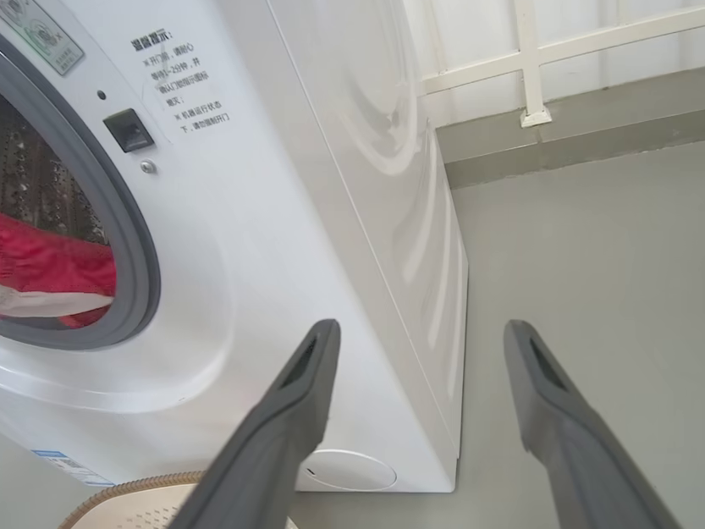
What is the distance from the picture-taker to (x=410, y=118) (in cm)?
48.5

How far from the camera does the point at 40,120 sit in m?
0.27

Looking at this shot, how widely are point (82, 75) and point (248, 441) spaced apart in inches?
10.16

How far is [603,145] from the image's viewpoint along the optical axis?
83.2 cm

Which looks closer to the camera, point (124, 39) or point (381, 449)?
point (124, 39)

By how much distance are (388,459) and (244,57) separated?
1.258 ft

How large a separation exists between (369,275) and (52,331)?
1.118 ft

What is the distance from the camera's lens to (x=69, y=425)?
529 mm

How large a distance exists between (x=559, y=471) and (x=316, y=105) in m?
0.24

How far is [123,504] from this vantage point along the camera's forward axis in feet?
1.64

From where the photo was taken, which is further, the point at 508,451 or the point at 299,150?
the point at 508,451

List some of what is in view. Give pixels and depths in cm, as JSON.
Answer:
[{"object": "text sticker", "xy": [176, 82], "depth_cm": 21.6}, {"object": "basket", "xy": [122, 526], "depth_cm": 50.9}, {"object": "washing machine", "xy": [249, 256], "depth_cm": 28.1}]

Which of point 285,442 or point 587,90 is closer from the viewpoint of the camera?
point 285,442

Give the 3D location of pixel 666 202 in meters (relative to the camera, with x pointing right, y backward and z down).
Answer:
(0.570, -0.679, -0.113)

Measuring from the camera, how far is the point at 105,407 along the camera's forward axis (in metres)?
0.48

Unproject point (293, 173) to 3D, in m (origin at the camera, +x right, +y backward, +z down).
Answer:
(-0.032, -0.236, -0.050)

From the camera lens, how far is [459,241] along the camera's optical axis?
691mm

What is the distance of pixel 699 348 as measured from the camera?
47.0 cm
